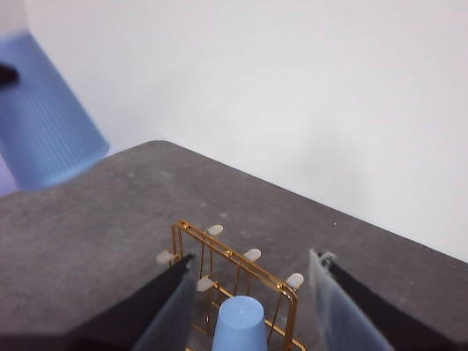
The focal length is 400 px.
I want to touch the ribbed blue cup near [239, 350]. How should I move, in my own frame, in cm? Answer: 2.5 left / 28.3 down / 25.7 forward
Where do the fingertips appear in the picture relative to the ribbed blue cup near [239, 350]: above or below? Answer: above
